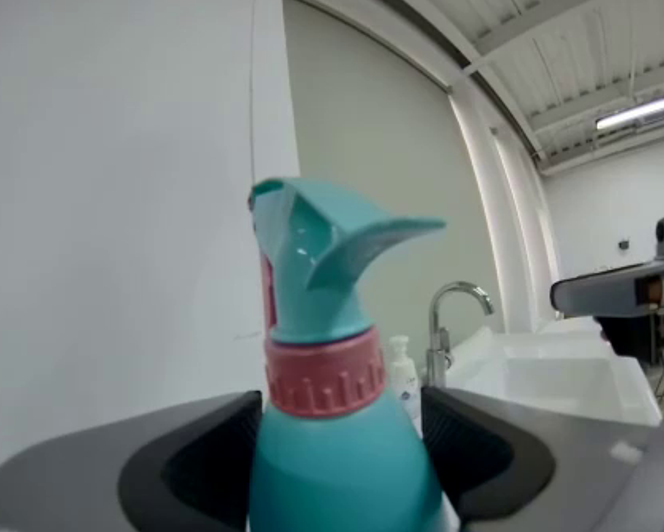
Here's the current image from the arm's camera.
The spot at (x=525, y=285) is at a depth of 127.0cm.
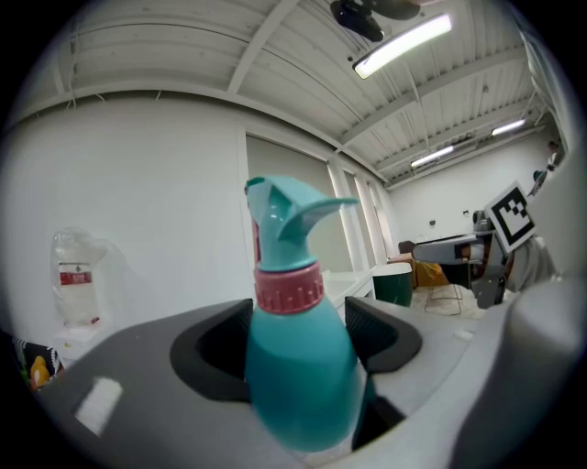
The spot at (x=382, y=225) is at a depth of 306.6cm.
